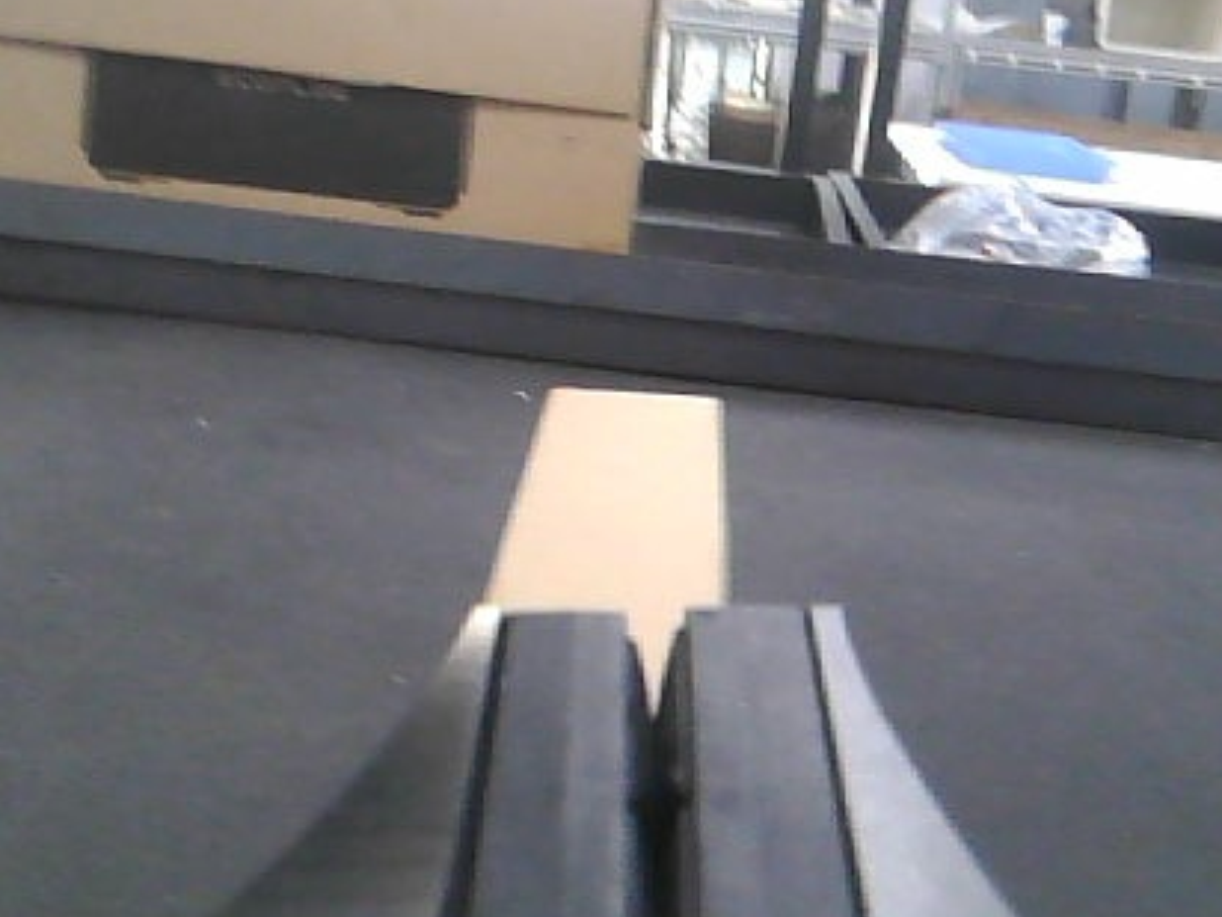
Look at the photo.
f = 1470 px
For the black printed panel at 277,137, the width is 0.073 metres.
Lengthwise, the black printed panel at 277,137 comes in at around 0.247 metres.
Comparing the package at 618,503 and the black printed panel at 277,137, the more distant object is the black printed panel.
